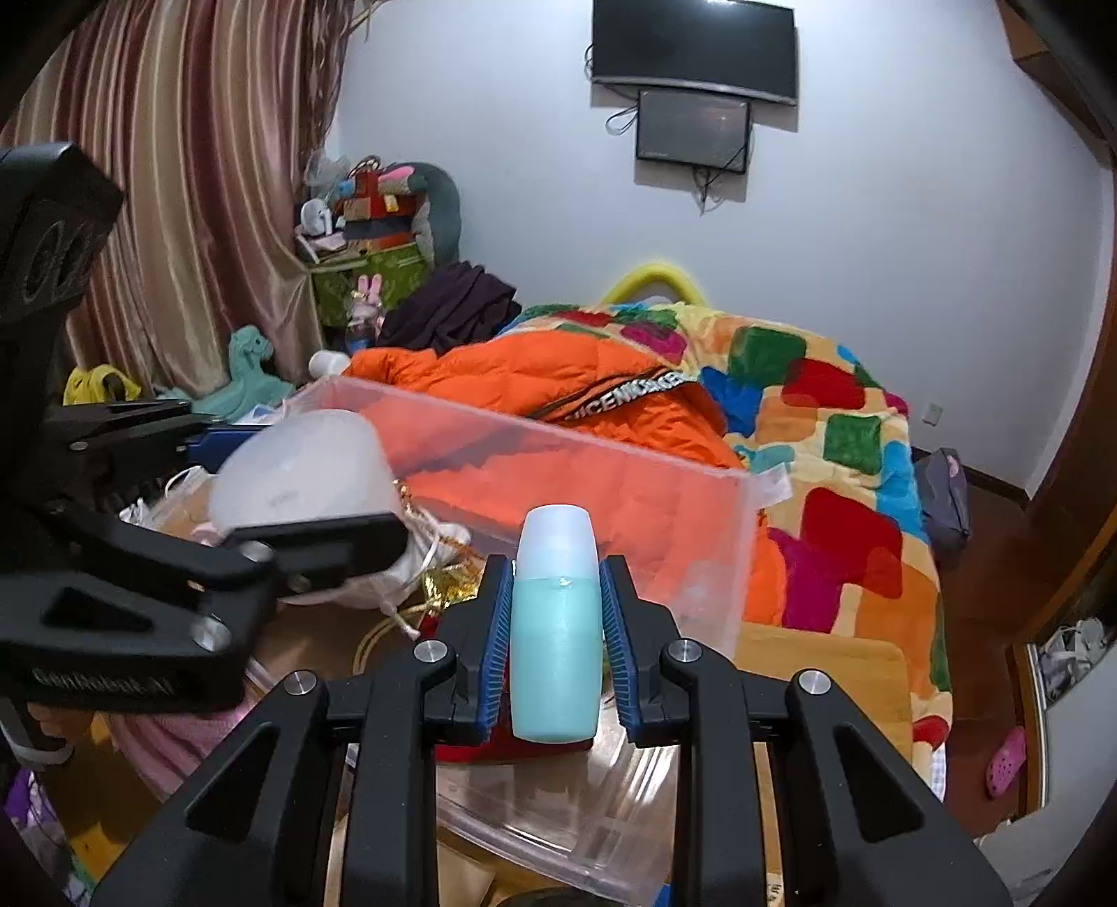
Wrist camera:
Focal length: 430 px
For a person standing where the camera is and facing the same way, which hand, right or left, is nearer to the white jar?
Left
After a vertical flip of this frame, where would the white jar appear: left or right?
Left
